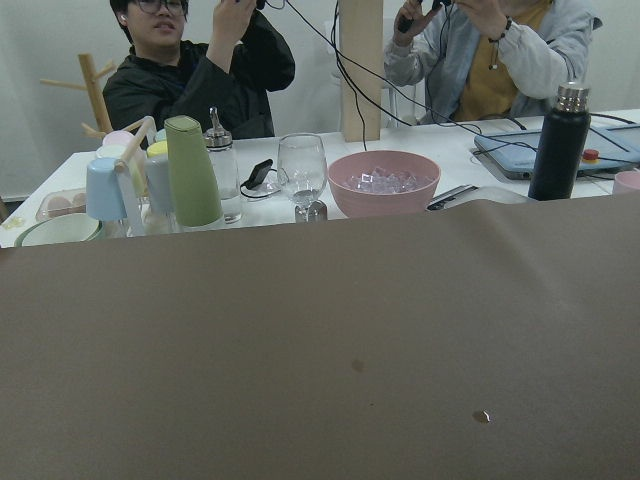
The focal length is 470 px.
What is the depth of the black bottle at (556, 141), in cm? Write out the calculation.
Physical size ≈ 7.0 cm
Edges: (540, 137), (583, 148)
Apparent size = √((583 - 540)² + (148 - 137)²) = 44 px
Depth = focal length · physical size / apparent size = 470 · 7.0 / 44 = 74.8 cm
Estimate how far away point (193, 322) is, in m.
0.481
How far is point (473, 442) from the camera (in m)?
0.349
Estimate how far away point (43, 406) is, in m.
0.396
